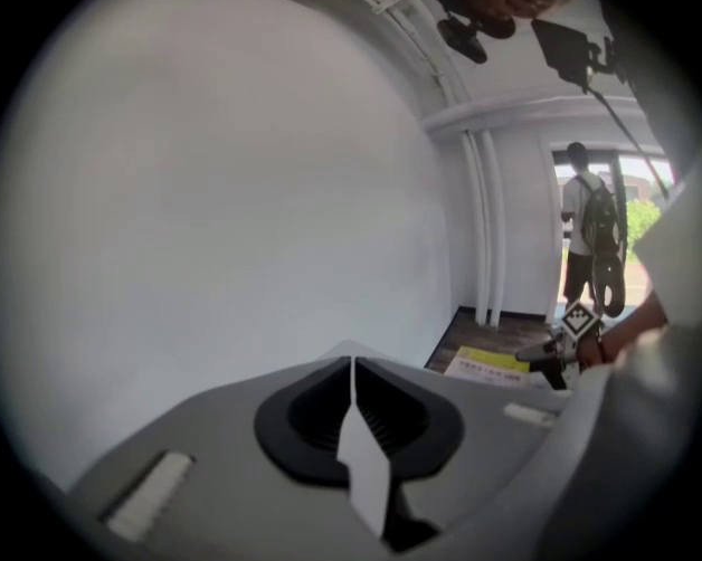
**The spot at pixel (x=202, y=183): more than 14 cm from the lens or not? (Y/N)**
Y

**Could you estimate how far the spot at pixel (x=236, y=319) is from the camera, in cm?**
34.6 cm

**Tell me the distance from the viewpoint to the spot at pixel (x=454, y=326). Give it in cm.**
158.2 cm

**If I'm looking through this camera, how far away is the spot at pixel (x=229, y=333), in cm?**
33.6 cm

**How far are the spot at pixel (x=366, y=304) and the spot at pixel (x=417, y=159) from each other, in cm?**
102.2 cm

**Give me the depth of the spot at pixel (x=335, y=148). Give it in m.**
0.506 m

